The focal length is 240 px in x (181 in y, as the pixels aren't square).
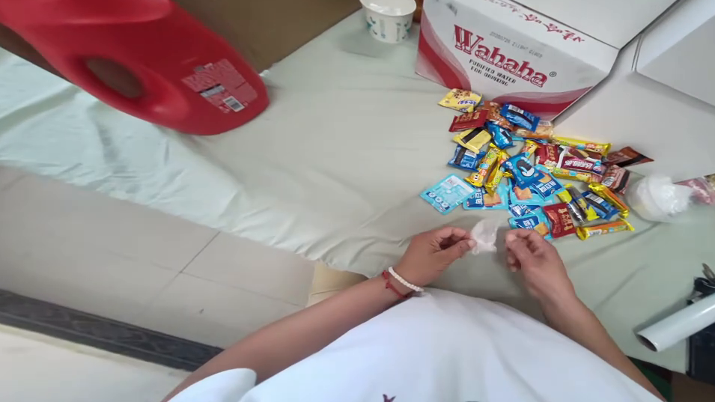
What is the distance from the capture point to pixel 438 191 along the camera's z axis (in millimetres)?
414

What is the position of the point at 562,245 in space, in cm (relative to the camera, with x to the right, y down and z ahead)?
(37.1, 11.5, 34.5)

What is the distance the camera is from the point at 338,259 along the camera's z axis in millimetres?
421

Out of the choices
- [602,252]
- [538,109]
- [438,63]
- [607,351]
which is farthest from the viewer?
[438,63]

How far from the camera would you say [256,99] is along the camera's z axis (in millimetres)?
483

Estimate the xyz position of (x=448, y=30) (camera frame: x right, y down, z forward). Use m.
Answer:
(0.147, -0.386, 0.365)

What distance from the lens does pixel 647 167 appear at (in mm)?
309

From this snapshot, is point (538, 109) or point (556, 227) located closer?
point (556, 227)

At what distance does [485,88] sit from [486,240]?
1.363ft

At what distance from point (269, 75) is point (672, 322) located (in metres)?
0.960

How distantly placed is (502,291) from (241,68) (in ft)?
2.033

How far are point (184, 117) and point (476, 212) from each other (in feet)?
1.563

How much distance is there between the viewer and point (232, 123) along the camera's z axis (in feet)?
1.620

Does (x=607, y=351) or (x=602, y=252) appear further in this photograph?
(x=602, y=252)

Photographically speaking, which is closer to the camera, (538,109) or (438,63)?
(538,109)

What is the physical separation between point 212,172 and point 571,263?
647 mm

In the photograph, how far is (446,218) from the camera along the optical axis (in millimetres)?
391

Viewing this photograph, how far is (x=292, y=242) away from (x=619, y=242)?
0.599 metres

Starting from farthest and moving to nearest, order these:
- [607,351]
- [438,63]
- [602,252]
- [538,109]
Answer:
[438,63], [538,109], [602,252], [607,351]

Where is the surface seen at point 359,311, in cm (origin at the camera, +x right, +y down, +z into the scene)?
(0.7, 17.2, 30.5)

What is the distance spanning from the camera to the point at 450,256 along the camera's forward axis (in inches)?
11.71

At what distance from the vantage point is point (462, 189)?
40.8 centimetres

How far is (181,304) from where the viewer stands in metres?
0.978
